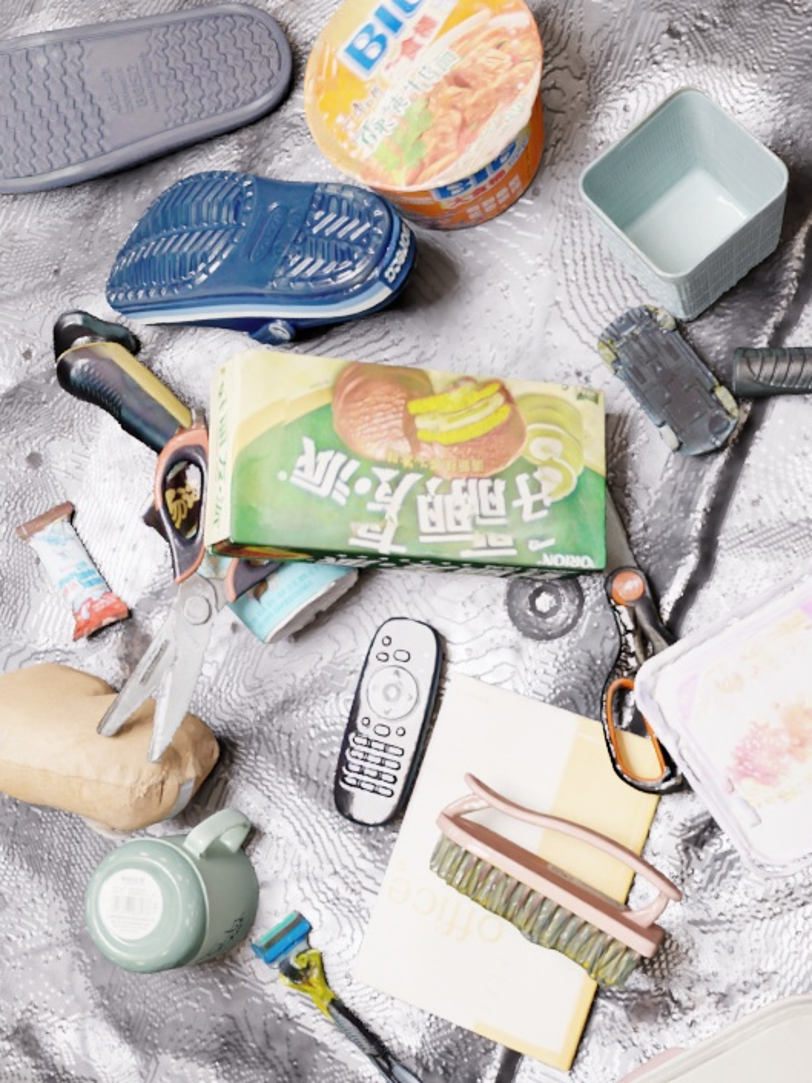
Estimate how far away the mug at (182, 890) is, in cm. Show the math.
Edge pixels: (85, 891), (258, 891)
Real size ~ 11.0 cm
Size in the image = 258 - 85 = 173 px
Focal length ~ 1410 px
Distance from the camera = focal length * real size / size in the image = 1410 * 11.0 / 173 = 89.7 cm
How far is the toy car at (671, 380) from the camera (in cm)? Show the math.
Edge pixels: (618, 317), (724, 446)
Real size ~ 10.4 cm
Size in the image = sqrt((724 - 618)**2 + (446 - 317)**2) = 167 px
Distance from the camera = focal length * real size / size in the image = 1410 * 10.4 / 167 = 87.8 cm
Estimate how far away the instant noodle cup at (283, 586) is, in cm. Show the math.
Edge pixels: (169, 489), (346, 593)
Real size ~ 13.4 cm
Size in the image = sqrt((346 - 169)**2 + (593 - 489)**2) = 205 px
Distance from the camera = focal length * real size / size in the image = 1410 * 13.4 / 205 = 92.2 cm
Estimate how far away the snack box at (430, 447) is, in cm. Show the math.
Edge pixels: (208, 449), (606, 474)
Real size ~ 24.0 cm
Size in the image = sqrt((606 - 208)**2 + (474 - 449)**2) = 399 px
Distance from the camera = focal length * real size / size in the image = 1410 * 24.0 / 399 = 84.8 cm
